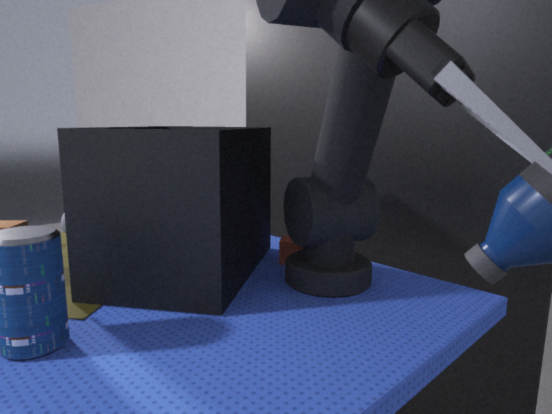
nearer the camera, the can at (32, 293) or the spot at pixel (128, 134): can at (32, 293)
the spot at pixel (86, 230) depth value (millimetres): 539
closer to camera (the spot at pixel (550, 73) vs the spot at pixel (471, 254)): spot at pixel (471, 254)
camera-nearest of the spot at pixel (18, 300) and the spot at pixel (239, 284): spot at pixel (18, 300)
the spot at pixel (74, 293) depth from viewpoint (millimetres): 559
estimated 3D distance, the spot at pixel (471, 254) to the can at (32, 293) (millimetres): 391
